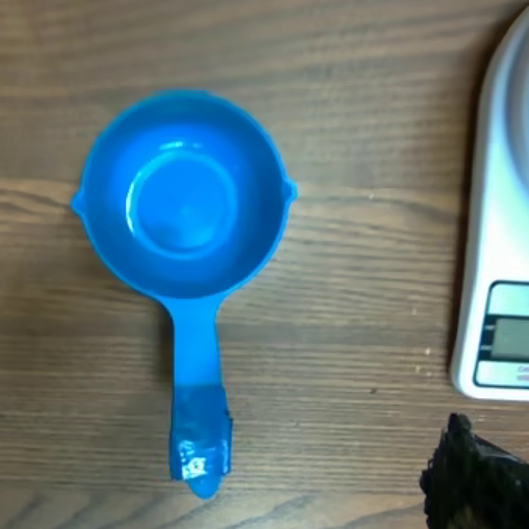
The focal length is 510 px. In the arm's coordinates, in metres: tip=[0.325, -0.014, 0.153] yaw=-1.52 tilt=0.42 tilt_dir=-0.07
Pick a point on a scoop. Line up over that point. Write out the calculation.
Scoop: at (187, 213)
Where the gripper would land: (184, 343)
Gap right in the picture ≈ 0.002 m
Gap up in the picture ≈ 0.058 m
Picture right, in the arm's axes = (cos(yaw), sin(yaw)) = (cos(-1.52), sin(-1.52)) = (0.051, -0.999)
Picture up, in the arm's axes = (-sin(yaw), cos(yaw)) = (0.999, 0.051)
Move = gap right × picture right + gap up × picture up = 0.002 × (0.051, -0.999) + 0.058 × (0.999, 0.051) = (0.058, 0.001) m
Goal = tip + move = (0.325, -0.014) + (0.058, 0.001) = (0.383, -0.013) m
Distance to move = √(0.058² + 0.001²) = 0.058 m
Lined up before the move (within 0.02 m)? 0.058 ≥ 0.02, so no
